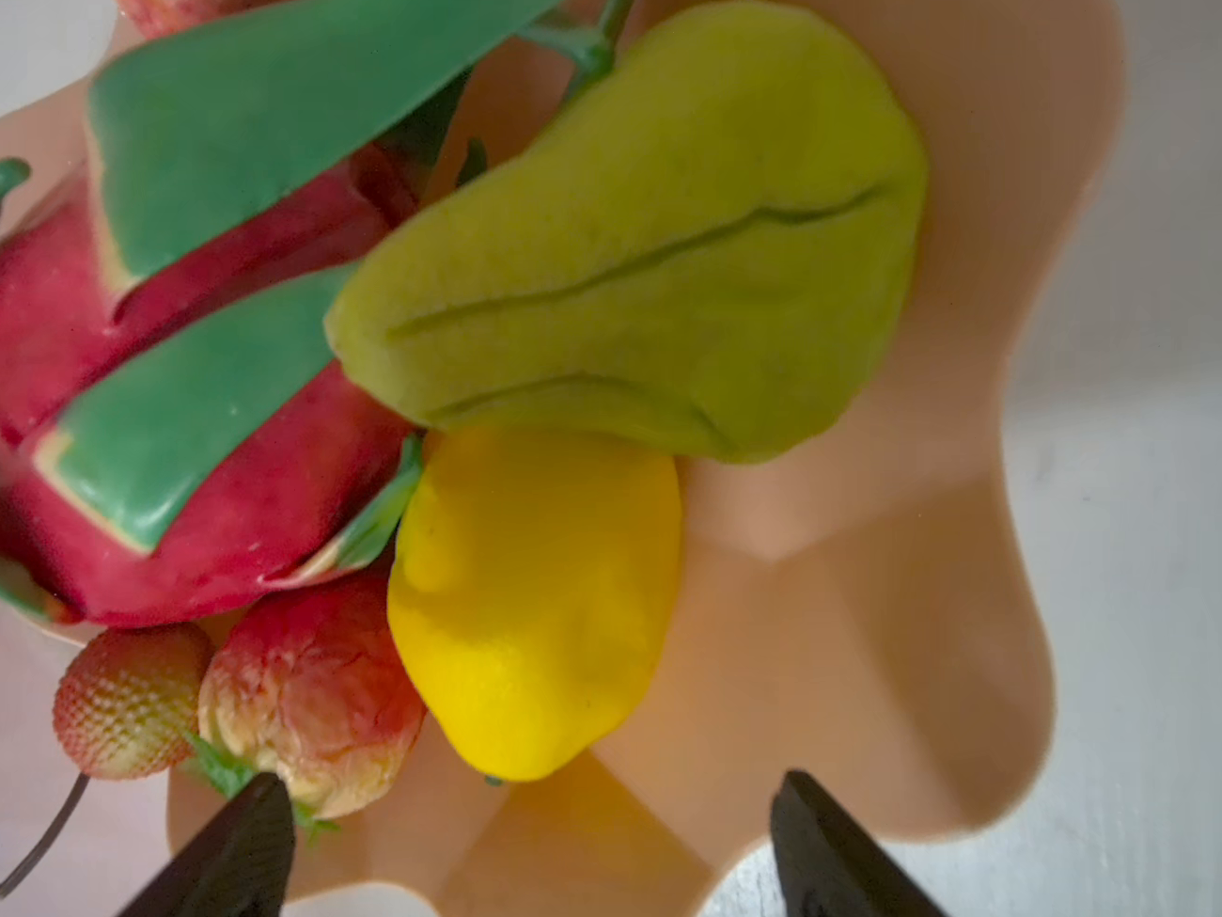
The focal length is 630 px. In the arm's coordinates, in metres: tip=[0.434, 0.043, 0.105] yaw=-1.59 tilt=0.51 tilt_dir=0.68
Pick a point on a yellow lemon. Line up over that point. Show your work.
Yellow lemon: at (542, 524)
Spot straight below the gripper: (572, 722)
Gap right in the image: about -0.006 m
Gap up in the image: about 0.036 m
Image right, in the arm's axes = (cos(yaw), sin(yaw)) = (cos(-1.59), sin(-1.59)) = (-0.019, -1.000)
Image up, in the arm's axes = (-sin(yaw), cos(yaw)) = (1.000, -0.019)
Move = gap right * image right + gap up * image up = -0.006 * (-0.019, -1.000) + 0.036 * (1.000, -0.019) = (0.036, 0.005) m
Goal = tip + move = (0.434, 0.043) + (0.036, 0.005) = (0.470, 0.048) m
Length of the move = sqrt(0.036^2 + 0.005^2) = 0.036 m
Lined up before the move (within 0.02 m)? 0.036 >= 0.02, so no
